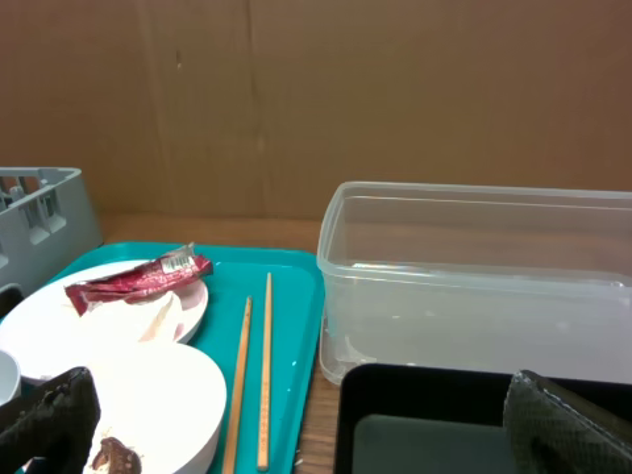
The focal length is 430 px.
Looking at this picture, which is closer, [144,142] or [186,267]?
[186,267]

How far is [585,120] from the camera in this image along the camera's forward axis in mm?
538

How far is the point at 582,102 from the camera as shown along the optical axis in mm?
529

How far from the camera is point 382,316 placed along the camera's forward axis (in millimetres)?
322

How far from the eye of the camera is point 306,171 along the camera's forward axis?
1.985ft

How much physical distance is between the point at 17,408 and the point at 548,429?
9.5 cm

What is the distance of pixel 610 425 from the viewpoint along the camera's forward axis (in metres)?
0.069

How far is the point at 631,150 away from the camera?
54.9cm

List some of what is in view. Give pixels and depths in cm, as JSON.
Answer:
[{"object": "white paper scrap", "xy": [156, 316], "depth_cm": 38.0}]

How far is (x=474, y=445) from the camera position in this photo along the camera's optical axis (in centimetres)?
28.7

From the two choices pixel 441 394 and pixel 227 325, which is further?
pixel 227 325

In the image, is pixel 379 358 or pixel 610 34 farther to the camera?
pixel 610 34

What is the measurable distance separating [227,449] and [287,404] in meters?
0.054

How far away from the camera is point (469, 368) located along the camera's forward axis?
1.091 ft

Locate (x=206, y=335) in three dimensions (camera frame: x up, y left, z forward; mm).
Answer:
(-91, 102, 392)

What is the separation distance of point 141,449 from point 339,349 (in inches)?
6.27

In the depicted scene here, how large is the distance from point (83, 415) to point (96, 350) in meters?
0.321

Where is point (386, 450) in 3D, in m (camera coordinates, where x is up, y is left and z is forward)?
(-0.142, -0.046, 0.284)
